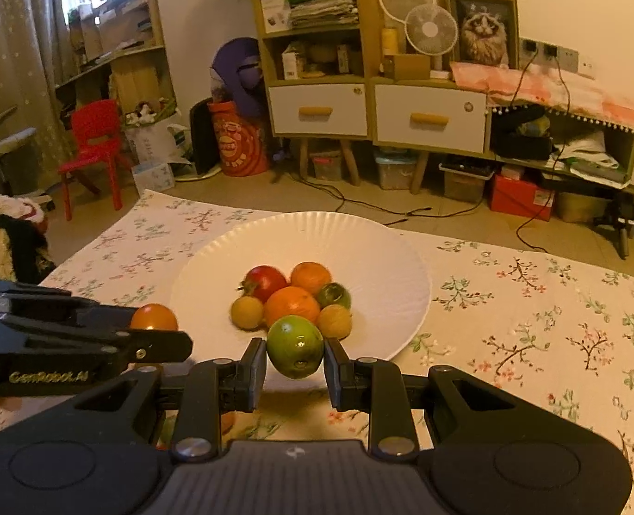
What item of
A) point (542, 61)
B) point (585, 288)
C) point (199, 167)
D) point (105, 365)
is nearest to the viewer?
point (105, 365)

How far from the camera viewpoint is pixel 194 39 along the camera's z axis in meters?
1.41

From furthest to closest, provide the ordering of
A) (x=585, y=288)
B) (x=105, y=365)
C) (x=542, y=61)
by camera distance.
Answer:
(x=542, y=61)
(x=585, y=288)
(x=105, y=365)

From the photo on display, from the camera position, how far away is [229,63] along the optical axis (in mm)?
1182

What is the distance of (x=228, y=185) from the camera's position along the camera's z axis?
1408 millimetres

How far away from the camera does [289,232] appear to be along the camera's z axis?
347 mm

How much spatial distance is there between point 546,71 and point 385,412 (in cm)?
134.0

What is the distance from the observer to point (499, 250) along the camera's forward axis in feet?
1.11

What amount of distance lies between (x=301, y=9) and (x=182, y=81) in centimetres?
95.6

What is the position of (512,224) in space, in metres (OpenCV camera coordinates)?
(0.637, -0.111, 0.991)

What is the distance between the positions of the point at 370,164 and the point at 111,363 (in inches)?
49.17

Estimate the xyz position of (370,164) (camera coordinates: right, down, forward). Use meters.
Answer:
(0.207, -0.353, 1.268)

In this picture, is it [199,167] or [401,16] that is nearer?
[401,16]

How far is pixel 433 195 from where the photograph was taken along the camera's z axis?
1.18m

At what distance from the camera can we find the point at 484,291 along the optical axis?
0.29 m

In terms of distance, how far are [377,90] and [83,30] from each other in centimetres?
221.5

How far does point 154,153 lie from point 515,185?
1.57 metres

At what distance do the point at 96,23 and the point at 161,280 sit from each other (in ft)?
8.09

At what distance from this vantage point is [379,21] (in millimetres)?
990

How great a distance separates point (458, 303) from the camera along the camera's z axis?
289mm

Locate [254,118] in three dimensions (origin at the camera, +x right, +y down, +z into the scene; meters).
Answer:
(-0.255, -0.582, 1.342)

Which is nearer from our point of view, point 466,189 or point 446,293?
point 446,293

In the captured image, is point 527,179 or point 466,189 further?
point 466,189
